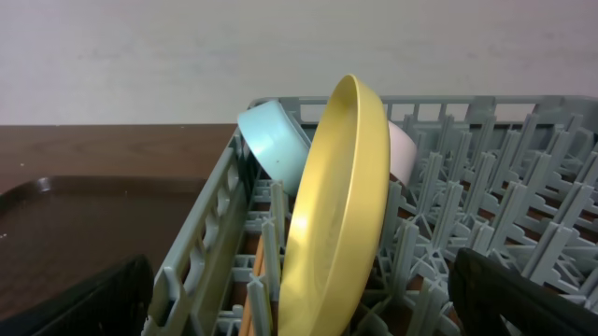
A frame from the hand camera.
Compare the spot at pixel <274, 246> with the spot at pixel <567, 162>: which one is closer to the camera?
the spot at pixel <274, 246>
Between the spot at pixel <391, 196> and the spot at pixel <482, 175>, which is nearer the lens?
the spot at pixel <391, 196>
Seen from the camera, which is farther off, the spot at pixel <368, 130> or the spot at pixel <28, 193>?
the spot at pixel <28, 193>
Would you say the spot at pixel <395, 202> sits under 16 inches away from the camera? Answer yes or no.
yes
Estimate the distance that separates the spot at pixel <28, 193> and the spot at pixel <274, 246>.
15.7 inches
